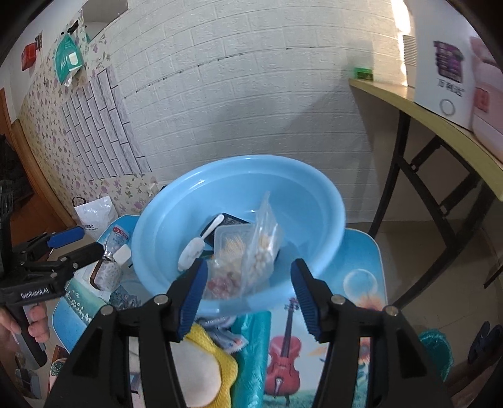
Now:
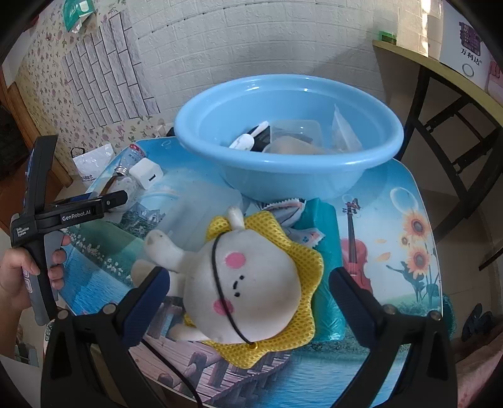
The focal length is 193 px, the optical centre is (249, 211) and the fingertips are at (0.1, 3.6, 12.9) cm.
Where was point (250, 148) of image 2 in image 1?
[201, 251]
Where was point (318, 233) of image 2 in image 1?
[242, 340]
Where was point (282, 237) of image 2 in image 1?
[209, 344]
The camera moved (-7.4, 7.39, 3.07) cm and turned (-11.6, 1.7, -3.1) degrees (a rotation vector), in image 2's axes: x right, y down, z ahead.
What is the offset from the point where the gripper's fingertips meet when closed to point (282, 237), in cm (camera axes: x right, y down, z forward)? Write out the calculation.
Same point in image 1: (209, 344)
Lens distortion: too large to triangulate
Depth ≈ 14.0 cm
Right of the camera = (x - centre x) × depth / focal length = (282 - 249) × 14.0 / 193 = 2.4 cm
Down from the camera = (y - centre y) × depth / focal length = (237 - 211) × 14.0 / 193 = 1.9 cm
From the fingertips = (right, down, depth) - fingertips = (2.4, 1.9, 14.0) - (0.1, 3.6, 12.9) = (2.3, -1.7, 1.1) cm
Between the fingers? maybe
